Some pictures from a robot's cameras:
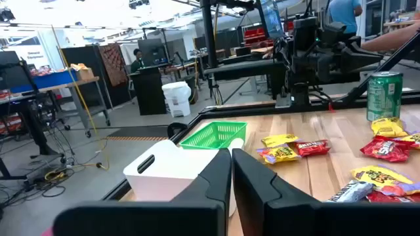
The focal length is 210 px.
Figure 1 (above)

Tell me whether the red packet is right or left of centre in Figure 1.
right
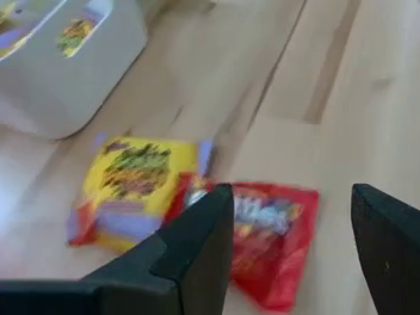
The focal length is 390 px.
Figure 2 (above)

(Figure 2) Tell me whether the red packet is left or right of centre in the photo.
right
